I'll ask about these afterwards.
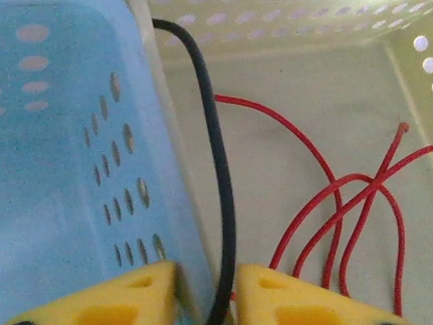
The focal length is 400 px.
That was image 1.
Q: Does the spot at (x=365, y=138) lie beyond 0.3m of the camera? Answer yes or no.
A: No
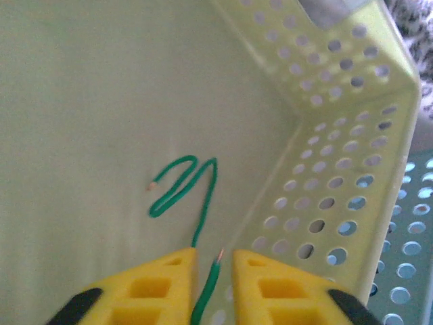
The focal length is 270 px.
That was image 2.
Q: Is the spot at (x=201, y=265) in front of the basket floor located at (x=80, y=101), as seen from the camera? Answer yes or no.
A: No
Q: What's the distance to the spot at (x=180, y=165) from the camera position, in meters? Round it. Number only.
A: 0.16
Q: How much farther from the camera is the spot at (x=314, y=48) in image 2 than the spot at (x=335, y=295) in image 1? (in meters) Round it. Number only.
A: 0.10
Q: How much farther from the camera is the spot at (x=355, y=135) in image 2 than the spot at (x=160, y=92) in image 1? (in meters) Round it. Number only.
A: 0.07
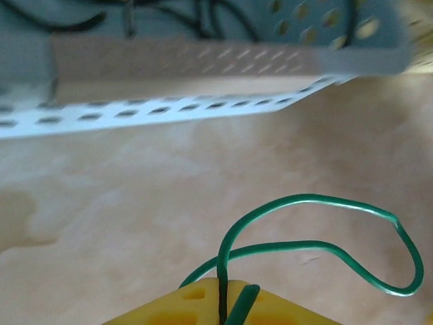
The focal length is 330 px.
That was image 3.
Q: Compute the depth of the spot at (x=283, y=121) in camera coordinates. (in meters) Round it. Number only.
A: 0.21
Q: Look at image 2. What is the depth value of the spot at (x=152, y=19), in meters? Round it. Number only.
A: 0.16
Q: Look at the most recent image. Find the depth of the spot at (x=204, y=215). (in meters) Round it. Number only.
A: 0.17
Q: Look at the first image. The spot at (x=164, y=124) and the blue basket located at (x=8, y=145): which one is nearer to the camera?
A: spot at (x=164, y=124)
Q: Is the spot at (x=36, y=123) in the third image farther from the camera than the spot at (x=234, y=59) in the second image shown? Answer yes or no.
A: No
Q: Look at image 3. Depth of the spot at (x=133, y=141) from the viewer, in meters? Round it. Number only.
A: 0.16
